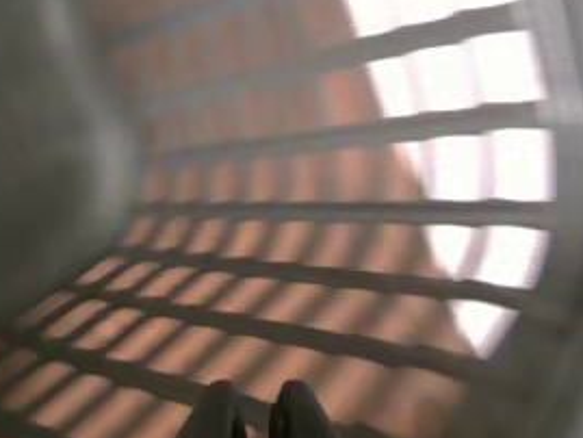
Please tell me the depth of the spot at (568, 68) as seen from the camera.
Options: 23.8 centimeters | 16.0 centimeters | 35.6 centimeters
23.8 centimeters
Based on this photo, what's the distance between the spot at (48, 250) and the spot at (248, 246)?
Options: 10.2 centimeters | 7.1 centimeters | 3.5 centimeters | 5.0 centimeters
10.2 centimeters
How distant is the spot at (568, 68) from the spot at (365, 120)?
Options: 8.1 centimeters | 4.2 centimeters
8.1 centimeters
Say the depth of the spot at (105, 157).
Options: 102.0 centimeters | 60.9 centimeters | 36.3 centimeters | 21.7 centimeters
36.3 centimeters
quick q: the spot at (367, 389) under 10 centimeters from the cam?
Options: No | Yes
No
